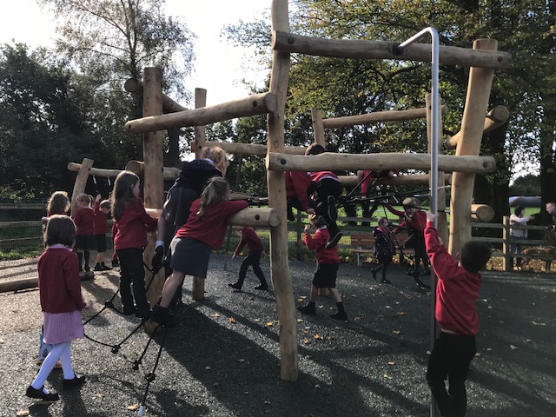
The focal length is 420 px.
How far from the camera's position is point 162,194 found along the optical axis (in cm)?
520

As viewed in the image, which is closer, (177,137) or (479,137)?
(479,137)

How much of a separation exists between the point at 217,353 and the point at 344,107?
55.5 feet

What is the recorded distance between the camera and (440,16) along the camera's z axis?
1266cm

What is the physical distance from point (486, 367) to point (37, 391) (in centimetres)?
422

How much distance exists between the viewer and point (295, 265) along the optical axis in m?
11.0

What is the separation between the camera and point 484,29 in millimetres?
11312

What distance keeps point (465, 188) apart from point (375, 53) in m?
1.53

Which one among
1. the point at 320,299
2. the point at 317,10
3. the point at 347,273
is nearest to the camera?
the point at 320,299

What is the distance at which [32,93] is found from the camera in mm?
19875

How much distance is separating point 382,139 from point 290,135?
8.66 meters

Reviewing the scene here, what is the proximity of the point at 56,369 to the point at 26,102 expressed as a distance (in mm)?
19781

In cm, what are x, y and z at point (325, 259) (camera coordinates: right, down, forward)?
(68, 73, 596)

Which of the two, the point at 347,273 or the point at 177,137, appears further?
the point at 347,273

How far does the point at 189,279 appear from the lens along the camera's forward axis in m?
8.69

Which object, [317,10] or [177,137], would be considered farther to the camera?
[317,10]

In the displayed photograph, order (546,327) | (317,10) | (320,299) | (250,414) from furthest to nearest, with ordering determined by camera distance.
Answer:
(317,10) → (320,299) → (546,327) → (250,414)

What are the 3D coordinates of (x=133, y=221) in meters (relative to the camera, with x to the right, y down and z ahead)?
(-1.43, 0.12, 4.12)

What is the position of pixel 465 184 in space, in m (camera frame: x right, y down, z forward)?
(1.78, -0.23, 3.98)

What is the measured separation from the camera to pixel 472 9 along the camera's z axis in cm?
1294

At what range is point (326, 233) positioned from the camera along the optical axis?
19.5ft

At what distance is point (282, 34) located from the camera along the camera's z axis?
3742 mm

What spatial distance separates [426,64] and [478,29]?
71.1 inches
